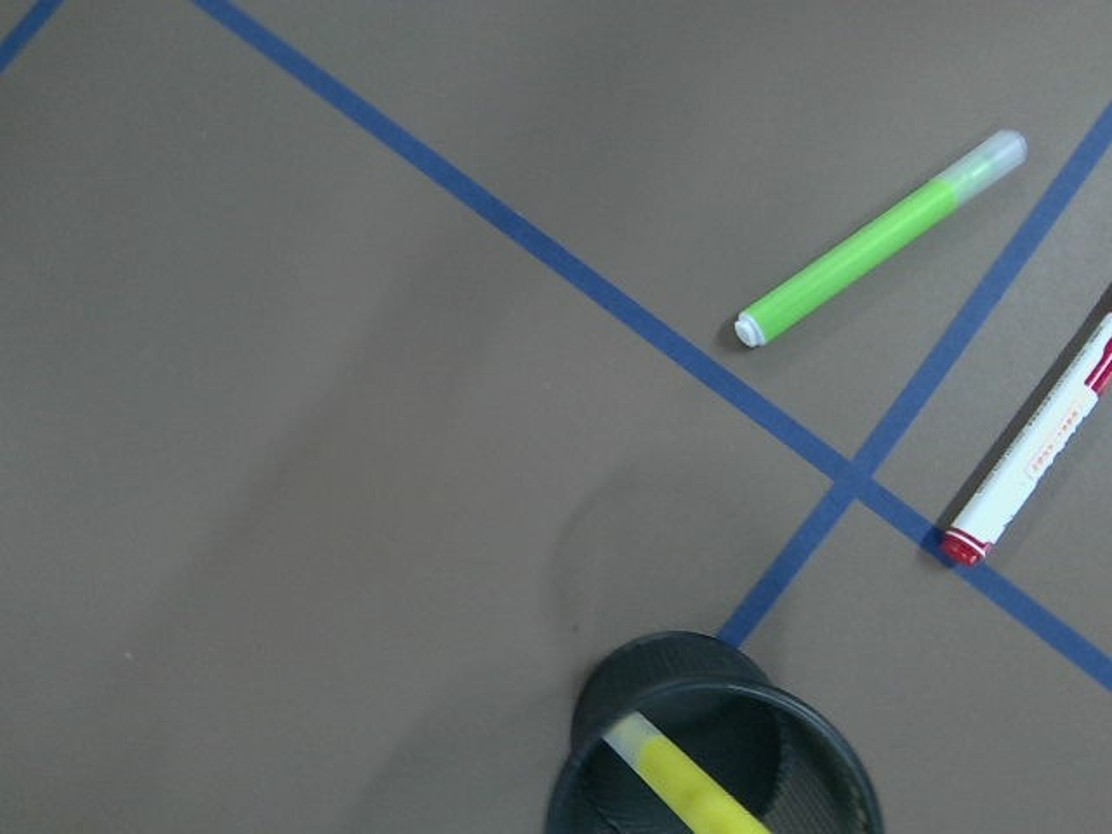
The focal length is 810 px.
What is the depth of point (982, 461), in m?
0.316
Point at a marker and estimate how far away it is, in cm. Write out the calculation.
Pixel: (1001, 152)
Endpoints: (739, 338), (1022, 139)
Size in the image = sqrt((1022 - 739)^2 + (338 - 139)^2) = 346 px
Real size ≈ 13.7 cm
Depth = focal length * real size / size in the image = 810 * 13.7 / 346 = 32.1 cm
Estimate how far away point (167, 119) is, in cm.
34.8
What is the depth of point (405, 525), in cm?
32.6
